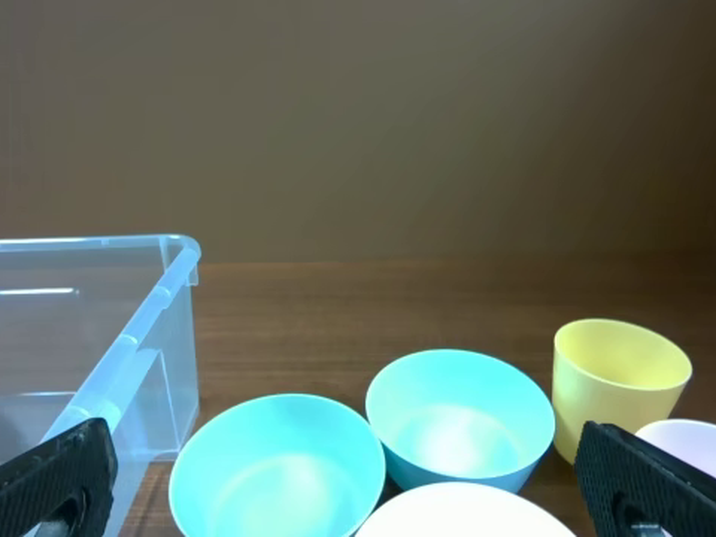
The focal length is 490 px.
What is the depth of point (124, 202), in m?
0.594
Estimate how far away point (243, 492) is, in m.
0.304
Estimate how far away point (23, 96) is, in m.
0.535
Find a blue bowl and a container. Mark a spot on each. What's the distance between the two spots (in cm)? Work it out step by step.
Blue bowl: pixel (278, 475), depth ~ 31.7 cm
Container: pixel (52, 318), depth ~ 36.1 cm
Gap across the image ~ 20.2 cm
Depth gap = 36.1 - 31.7 = 4.4 cm
Straight-line distance = sqrt(gap across the image**2 + depth gap**2) = sqrt(20.2**2 + 4.4**2) = 20.7 cm
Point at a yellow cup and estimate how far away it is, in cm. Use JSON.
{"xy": [622, 367], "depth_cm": 33.7}
